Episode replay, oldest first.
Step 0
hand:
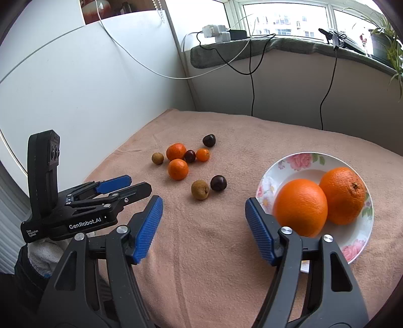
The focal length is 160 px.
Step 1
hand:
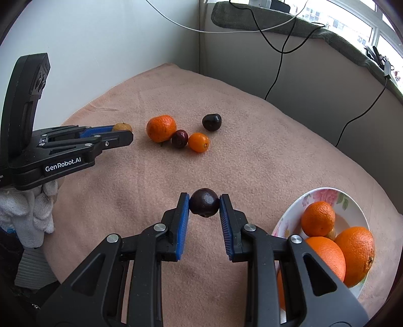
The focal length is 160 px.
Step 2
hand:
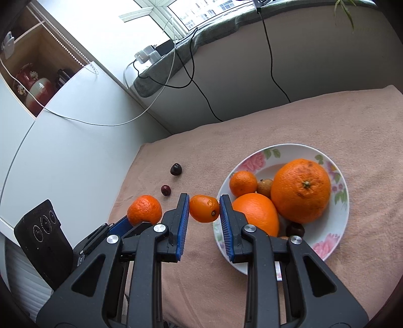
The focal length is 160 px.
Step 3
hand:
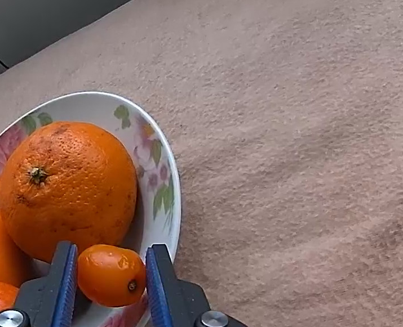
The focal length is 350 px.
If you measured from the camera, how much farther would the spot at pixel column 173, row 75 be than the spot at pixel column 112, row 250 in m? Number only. 0.104
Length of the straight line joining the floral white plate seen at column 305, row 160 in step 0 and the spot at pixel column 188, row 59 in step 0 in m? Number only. 0.529
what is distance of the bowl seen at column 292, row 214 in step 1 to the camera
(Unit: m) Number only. 0.126
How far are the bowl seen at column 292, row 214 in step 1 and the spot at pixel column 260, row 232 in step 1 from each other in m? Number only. 0.078
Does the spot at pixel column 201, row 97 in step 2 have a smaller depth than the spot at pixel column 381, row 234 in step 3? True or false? False
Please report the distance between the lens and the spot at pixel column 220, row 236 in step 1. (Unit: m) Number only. 0.143
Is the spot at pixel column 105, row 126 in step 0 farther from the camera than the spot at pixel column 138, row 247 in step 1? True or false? True
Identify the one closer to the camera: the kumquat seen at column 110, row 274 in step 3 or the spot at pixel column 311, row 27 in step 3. kumquat seen at column 110, row 274 in step 3
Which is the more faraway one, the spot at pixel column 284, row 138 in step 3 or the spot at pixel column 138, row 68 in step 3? spot at pixel column 138, row 68 in step 3
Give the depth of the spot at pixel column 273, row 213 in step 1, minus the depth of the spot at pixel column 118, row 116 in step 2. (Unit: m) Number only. -0.340
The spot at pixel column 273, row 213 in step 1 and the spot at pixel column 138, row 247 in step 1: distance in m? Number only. 0.148
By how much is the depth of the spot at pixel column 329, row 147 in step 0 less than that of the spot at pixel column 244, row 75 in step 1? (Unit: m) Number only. 0.157
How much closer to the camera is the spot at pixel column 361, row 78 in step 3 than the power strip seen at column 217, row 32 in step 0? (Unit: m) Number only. 0.221
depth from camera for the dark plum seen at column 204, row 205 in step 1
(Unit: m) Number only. 0.114
